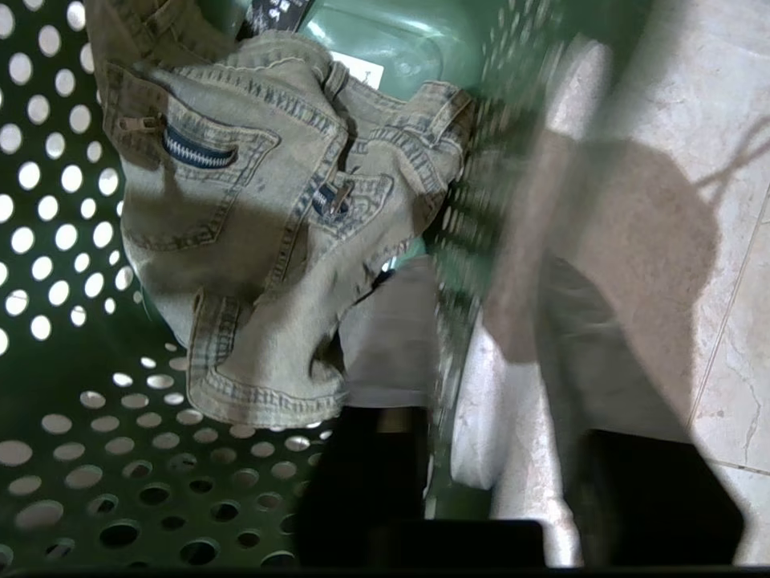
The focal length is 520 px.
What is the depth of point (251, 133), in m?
0.35
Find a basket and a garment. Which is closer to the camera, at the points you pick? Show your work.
Basket: at (88, 476), depth ≈ 26.2 cm
Garment: at (291, 169), depth ≈ 36.7 cm
Comparison: 26.2 < 36.7
Closer: basket
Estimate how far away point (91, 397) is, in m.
0.32
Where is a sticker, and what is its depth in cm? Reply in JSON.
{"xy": [366, 71], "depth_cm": 40.6}
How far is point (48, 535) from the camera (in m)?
0.23
